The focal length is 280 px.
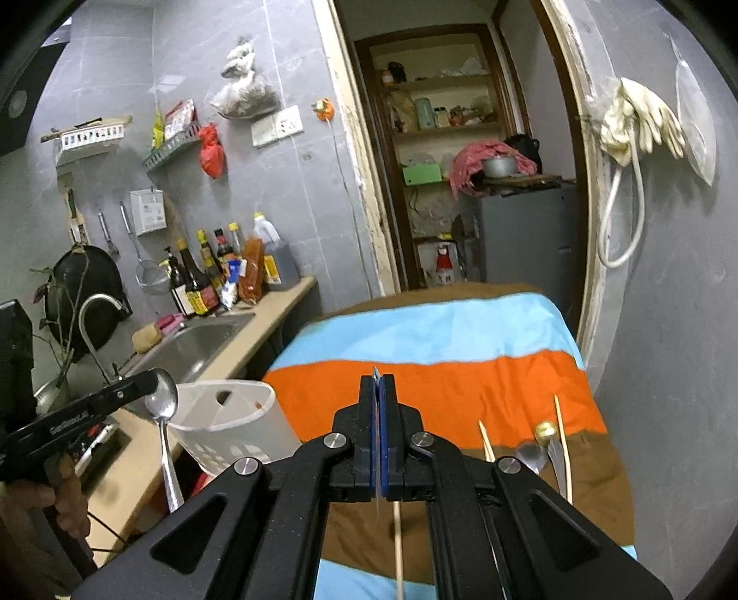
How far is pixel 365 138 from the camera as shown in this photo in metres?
0.702

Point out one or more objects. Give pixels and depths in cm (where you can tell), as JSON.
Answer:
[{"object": "spoon", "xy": [162, 409], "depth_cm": 17.6}, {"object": "grey wall", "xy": [669, 323]}, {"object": "grey cabinet", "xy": [521, 240], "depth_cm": 104.9}, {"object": "white utensil basket", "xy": [230, 429], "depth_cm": 21.7}]

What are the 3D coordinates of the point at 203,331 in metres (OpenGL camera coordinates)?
(-0.534, -0.064, -0.786)

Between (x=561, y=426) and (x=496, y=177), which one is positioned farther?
(x=496, y=177)

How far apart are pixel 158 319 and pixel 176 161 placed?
1.976 ft

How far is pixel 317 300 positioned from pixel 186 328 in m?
0.466

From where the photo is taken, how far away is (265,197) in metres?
0.812

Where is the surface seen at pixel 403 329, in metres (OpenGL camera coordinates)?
(0.057, -0.032, -0.502)

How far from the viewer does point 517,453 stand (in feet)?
0.826

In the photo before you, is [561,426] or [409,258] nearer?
[561,426]

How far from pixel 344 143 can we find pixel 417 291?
18.66 inches

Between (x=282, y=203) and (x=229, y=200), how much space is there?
215 millimetres

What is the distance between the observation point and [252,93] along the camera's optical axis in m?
0.567

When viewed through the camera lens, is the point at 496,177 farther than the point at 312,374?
Yes

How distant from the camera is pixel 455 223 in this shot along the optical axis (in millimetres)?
1661

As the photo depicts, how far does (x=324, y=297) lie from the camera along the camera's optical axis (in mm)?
952

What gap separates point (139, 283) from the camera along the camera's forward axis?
72.1 cm

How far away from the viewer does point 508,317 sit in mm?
457
